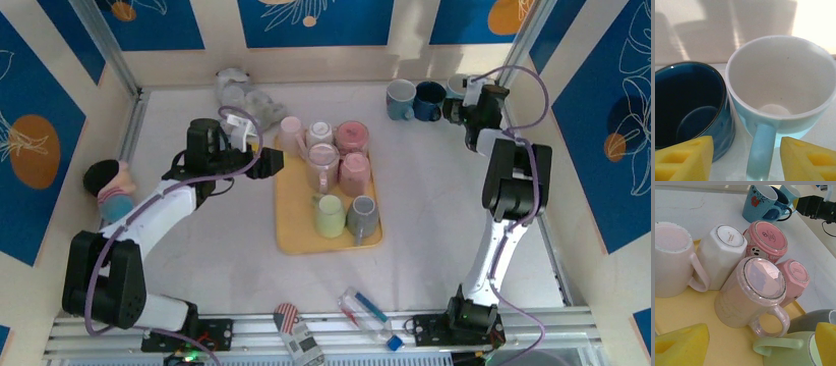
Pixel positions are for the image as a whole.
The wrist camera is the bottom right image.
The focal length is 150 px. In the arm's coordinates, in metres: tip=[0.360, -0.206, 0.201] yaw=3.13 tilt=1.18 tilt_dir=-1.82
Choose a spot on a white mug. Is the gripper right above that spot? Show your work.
White mug: at (723, 254)
Where the gripper would land: (702, 365)
Offset right in the picture ≈ -0.022 m, after correcting for the viewing angle (in raw pixels, the point is right of the landing spot)
Offset up in the picture ≈ 0.130 m
Picture right, in the arm's axes = (cos(yaw), sin(yaw)) = (cos(3.13), sin(3.13)) = (-1.000, 0.012)
Picture up, in the arm's axes = (-sin(yaw), cos(yaw)) = (-0.012, -1.000)
Move = offset right · picture right + offset up · picture up = -0.022 · (-1.000, 0.012) + 0.130 · (-0.012, -1.000) = (0.020, -0.130) m
Target = tip + move = (0.360, -0.206) + (0.020, -0.130) = (0.380, -0.336) m
Length of the move = √(0.020² + (-0.130)²) = 0.132 m
Lined up (within 0.02 m)? 0.132 ≥ 0.02, so no
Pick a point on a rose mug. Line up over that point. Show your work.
Rose mug: at (767, 241)
Where the gripper would land: (702, 365)
Offset right in the picture ≈ 0.047 m
Offset up in the picture ≈ 0.184 m
Picture right, in the arm's axes = (cos(yaw), sin(yaw)) = (cos(3.13), sin(3.13)) = (-1.000, 0.012)
Picture up, in the arm's axes = (-sin(yaw), cos(yaw)) = (-0.012, -1.000)
Move = offset right · picture right + offset up · picture up = 0.047 · (-1.000, 0.012) + 0.184 · (-0.012, -1.000) = (-0.049, -0.183) m
Target = tip + move = (0.360, -0.206) + (-0.049, -0.183) = (0.311, -0.389) m
Length of the move = √((-0.049)² + (-0.183)²) = 0.189 m
Already lined up (within 0.02 m)? 0.189 ≥ 0.02, so no
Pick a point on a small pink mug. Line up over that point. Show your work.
Small pink mug: at (795, 277)
Where the gripper would land: (702, 365)
Offset right in the picture ≈ 0.106 m
Offset up in the picture ≈ 0.127 m
Picture right, in the arm's axes = (cos(yaw), sin(yaw)) = (cos(3.13), sin(3.13)) = (-1.000, 0.012)
Picture up, in the arm's axes = (-sin(yaw), cos(yaw)) = (-0.012, -1.000)
Move = offset right · picture right + offset up · picture up = 0.106 · (-1.000, 0.012) + 0.127 · (-0.012, -1.000) = (-0.108, -0.126) m
Target = tip + move = (0.360, -0.206) + (-0.108, -0.126) = (0.252, -0.332) m
Length of the move = √((-0.108)² + (-0.126)²) = 0.166 m
Already lined up (within 0.02 m)? 0.166 ≥ 0.02, so no
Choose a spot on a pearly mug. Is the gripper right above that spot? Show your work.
Pearly mug: at (752, 294)
Where the gripper would land: (702, 365)
Offset right in the picture ≈ 0.023 m
Offset up in the picture ≈ 0.069 m
Picture right, in the arm's axes = (cos(yaw), sin(yaw)) = (cos(3.13), sin(3.13)) = (-1.000, 0.012)
Picture up, in the arm's axes = (-sin(yaw), cos(yaw)) = (-0.012, -1.000)
Move = offset right · picture right + offset up · picture up = 0.023 · (-1.000, 0.012) + 0.069 · (-0.012, -1.000) = (-0.024, -0.069) m
Target = tip + move = (0.360, -0.206) + (-0.024, -0.069) = (0.336, -0.275) m
Length of the move = √((-0.024)² + (-0.069)²) = 0.073 m
Lined up (within 0.02 m)? 0.073 ≥ 0.02, so no
